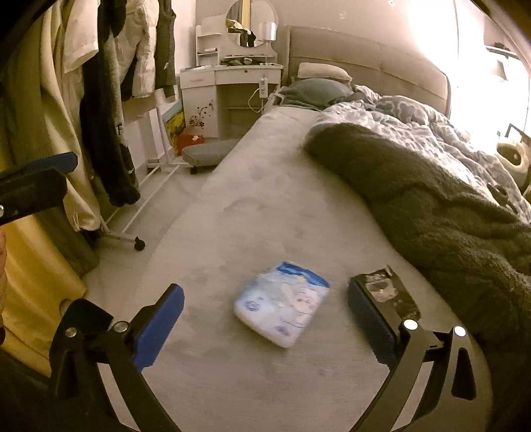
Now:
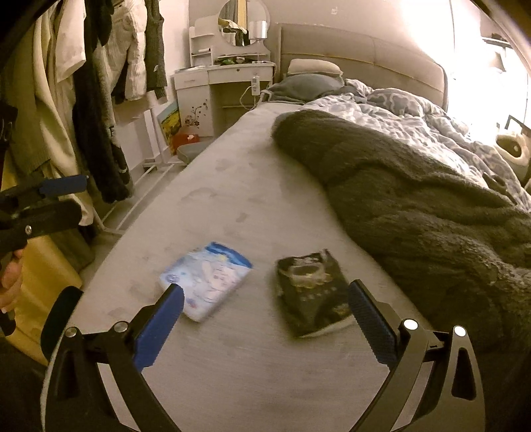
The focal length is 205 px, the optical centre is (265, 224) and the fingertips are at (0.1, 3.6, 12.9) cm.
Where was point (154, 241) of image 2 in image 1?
[205, 258]
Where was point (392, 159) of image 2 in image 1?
[432, 181]
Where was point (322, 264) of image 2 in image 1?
[390, 279]
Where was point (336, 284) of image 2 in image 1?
[401, 296]
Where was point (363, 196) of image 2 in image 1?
[411, 215]
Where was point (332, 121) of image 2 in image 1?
[376, 139]
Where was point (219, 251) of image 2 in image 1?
[293, 271]
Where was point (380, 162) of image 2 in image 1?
[423, 184]
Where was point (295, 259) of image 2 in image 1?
[366, 276]
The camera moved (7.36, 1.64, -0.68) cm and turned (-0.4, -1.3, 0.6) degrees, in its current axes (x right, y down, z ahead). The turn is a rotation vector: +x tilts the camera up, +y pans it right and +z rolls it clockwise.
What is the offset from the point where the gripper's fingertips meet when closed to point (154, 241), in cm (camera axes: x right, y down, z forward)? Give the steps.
Match in image 1: (205, 258)
Lens distortion: too large to triangulate
Depth by eye: about 22.0 cm
Right of the camera: about -13.4 cm
Down from the camera: about 2.1 cm
From the fingertips = (right, down, depth) - fingertips = (-13.4, 2.1, 22.0) - (0.1, 3.6, 12.9) = (-13.5, -1.5, 9.1) cm
Between the fingers? no
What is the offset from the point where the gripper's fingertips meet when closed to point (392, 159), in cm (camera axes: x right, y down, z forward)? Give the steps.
Match in image 1: (432, 181)
Lens distortion: too large to triangulate
Depth by eye: about 20.2 cm
Right of the camera: about 15.3 cm
Down from the camera: about -7.8 cm
From the fingertips = (right, down, depth) - fingertips = (15.3, -7.8, 20.2) - (0.1, 3.6, 12.9) = (15.2, -11.4, 7.3) cm
Between the fingers? no
